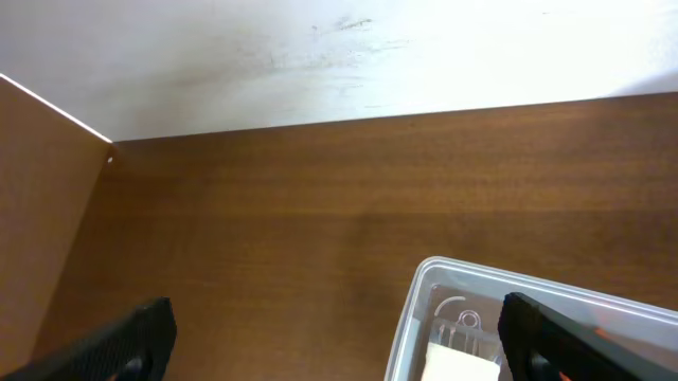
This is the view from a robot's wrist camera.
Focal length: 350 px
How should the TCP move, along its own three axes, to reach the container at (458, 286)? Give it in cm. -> 13.5 to the right, then 19.9 down, then 23.5 forward
